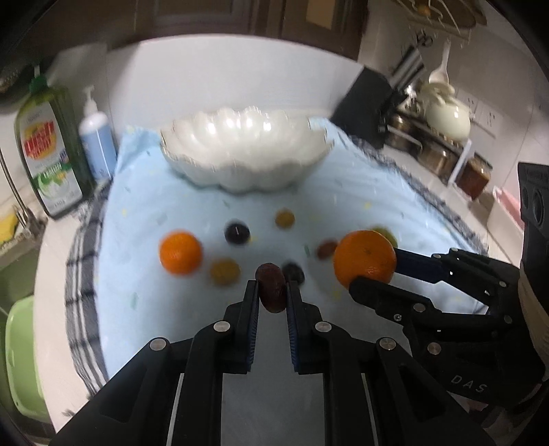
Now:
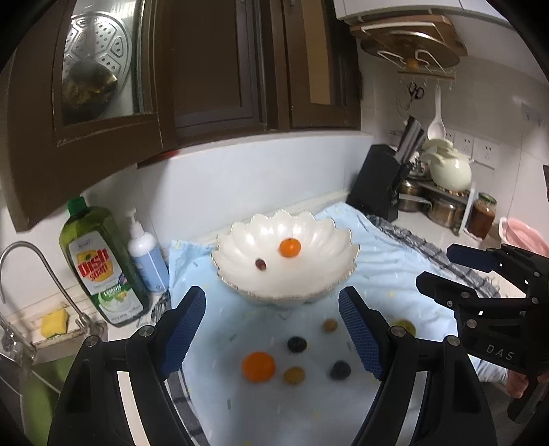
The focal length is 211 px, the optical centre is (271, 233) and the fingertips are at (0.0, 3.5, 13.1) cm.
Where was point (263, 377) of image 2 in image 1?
[183, 267]
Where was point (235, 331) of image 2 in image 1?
[167, 212]
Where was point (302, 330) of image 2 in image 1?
[247, 218]
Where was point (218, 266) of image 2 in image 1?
[166, 145]
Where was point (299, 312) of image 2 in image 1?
[247, 199]
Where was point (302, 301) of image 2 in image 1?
[253, 184]
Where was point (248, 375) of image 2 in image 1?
[165, 262]
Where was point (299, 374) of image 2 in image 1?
[232, 272]
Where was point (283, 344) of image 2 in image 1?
[220, 231]
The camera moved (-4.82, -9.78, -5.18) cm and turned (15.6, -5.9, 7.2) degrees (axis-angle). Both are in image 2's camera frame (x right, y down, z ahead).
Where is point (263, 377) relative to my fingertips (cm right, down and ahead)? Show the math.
Match in image 1: (183, 267)
Lens distortion: too large to triangulate
Estimated depth: about 22.6 cm
Right of the camera: about -1.1 cm
Down from the camera: about 18.6 cm
From the fingertips = (right, down, depth) - fingertips = (-1.1, 18.6, 22.6) - (0.0, 3.5, 13.1) = (-1.1, 15.1, 9.5) cm
Between the fingers? no
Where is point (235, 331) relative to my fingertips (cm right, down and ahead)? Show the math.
Match in image 1: (167, 212)
Lens distortion: too large to triangulate
Estimated depth: about 30.8 cm
Right of the camera: about -5.9 cm
Down from the camera: about 15.7 cm
From the fingertips = (right, down, depth) - fingertips = (-5.9, 15.7, 30.8) - (0.0, 3.5, 13.1) = (-5.9, 12.2, 17.7) cm
Between the fingers? no
